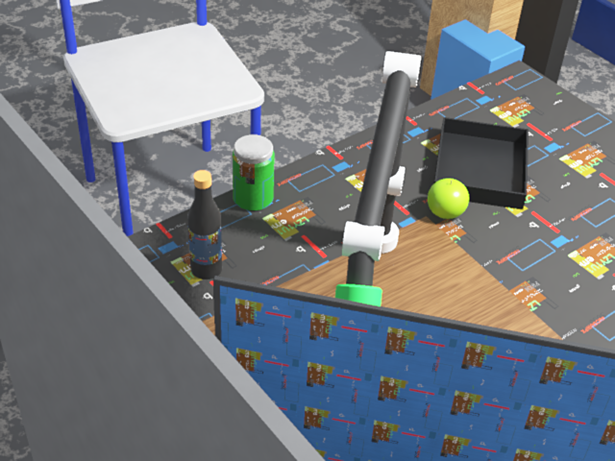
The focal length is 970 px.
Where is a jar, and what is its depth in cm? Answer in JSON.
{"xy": [253, 172], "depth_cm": 190.0}
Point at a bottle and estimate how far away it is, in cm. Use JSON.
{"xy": [205, 230], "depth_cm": 174.4}
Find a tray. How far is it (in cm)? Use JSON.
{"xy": [485, 160], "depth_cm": 212.1}
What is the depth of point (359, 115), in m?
3.27
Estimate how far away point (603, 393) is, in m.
1.20
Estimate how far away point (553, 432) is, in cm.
126.8
